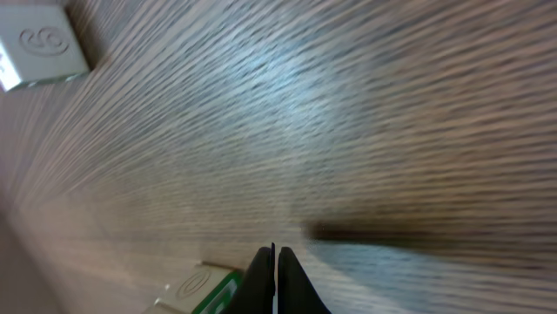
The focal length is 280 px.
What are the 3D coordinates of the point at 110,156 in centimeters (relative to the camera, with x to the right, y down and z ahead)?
(-10.2, 0.0, 17.3)

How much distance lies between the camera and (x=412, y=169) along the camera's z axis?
0.236 ft

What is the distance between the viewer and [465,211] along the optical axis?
0.069m

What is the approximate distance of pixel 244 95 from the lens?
0.308 feet

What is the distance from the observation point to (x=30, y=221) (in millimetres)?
443

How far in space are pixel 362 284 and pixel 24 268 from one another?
0.818 metres

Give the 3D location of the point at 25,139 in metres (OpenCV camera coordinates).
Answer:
(-0.243, -0.016, 0.271)

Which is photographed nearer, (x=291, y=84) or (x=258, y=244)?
(x=291, y=84)

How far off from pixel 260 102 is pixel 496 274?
79 millimetres

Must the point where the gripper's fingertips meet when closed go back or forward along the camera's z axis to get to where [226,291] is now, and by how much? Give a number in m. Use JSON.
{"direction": "forward", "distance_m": 0.038}

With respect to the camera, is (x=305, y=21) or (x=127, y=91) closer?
(x=305, y=21)

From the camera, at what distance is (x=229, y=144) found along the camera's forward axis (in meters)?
0.107

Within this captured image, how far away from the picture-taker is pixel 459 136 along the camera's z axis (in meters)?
0.063

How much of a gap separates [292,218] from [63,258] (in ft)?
1.469

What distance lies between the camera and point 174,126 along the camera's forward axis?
0.123 meters

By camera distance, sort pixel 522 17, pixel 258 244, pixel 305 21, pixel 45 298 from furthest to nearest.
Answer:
pixel 45 298 > pixel 258 244 > pixel 305 21 > pixel 522 17

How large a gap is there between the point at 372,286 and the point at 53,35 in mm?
172

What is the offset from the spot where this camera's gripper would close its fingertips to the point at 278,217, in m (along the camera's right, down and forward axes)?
(0.001, -0.012, 0.013)

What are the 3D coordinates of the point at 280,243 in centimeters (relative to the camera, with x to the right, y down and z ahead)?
(0.2, 3.5, 11.3)

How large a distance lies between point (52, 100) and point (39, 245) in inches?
17.20

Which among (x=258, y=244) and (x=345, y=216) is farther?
(x=258, y=244)

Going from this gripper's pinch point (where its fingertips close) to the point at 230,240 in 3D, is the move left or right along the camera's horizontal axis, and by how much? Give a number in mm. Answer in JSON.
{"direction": "left", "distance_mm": 21}

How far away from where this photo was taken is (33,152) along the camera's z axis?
273 millimetres

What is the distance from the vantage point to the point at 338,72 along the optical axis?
0.073 m

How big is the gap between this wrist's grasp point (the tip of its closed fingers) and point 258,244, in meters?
0.028

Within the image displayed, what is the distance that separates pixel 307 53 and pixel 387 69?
0.021 meters

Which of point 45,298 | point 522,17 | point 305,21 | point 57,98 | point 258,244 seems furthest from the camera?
point 45,298
